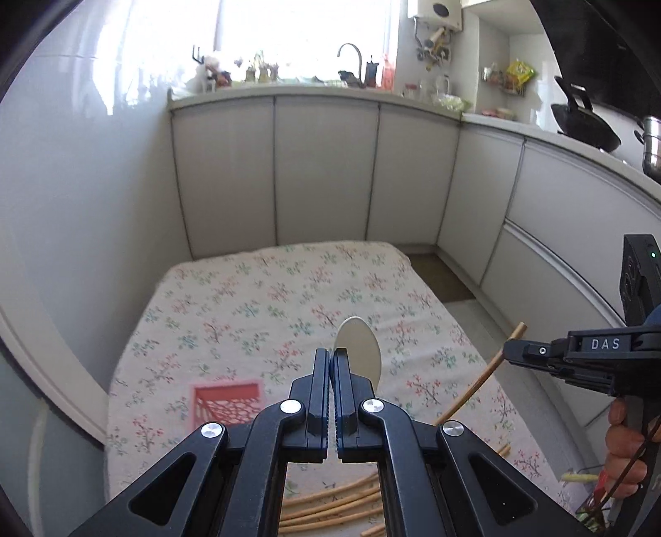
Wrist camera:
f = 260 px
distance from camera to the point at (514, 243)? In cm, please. 76
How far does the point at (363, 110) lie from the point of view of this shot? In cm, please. 87
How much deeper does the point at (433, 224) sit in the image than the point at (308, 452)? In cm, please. 116
